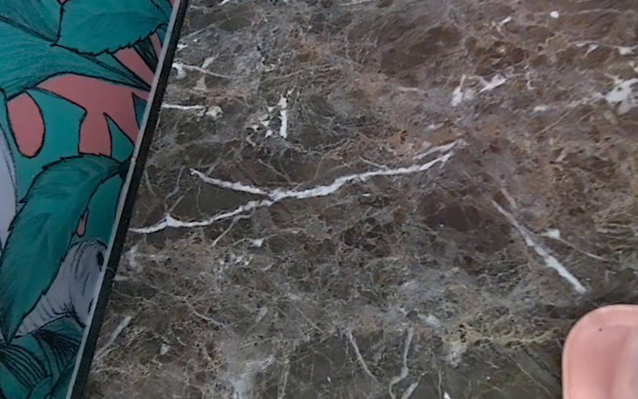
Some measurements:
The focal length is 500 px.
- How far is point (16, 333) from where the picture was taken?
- I'd say 0.424 meters.
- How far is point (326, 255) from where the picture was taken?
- I'd say 0.383 meters.
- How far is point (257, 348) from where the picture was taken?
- I'd say 0.372 meters.
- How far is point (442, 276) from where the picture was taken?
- I'd say 0.346 meters.
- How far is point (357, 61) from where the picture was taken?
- I'd say 0.445 meters.
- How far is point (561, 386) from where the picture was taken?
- I'd say 0.293 meters.
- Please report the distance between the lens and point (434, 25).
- 0.433 meters.
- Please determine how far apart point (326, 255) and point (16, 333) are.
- My estimate is 0.261 meters.
